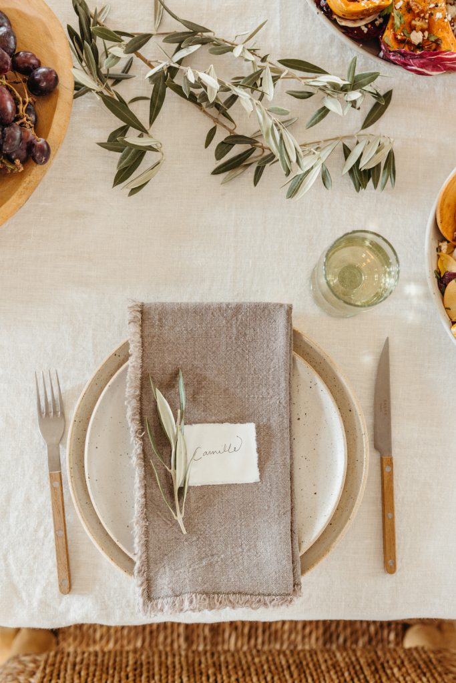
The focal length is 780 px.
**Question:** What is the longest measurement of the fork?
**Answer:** 21.4 centimetres.

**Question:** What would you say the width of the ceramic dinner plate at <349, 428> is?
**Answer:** 27.4 centimetres.

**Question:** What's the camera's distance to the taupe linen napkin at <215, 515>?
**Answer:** 70.5 centimetres.

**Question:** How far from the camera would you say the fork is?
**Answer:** 75.3 centimetres.

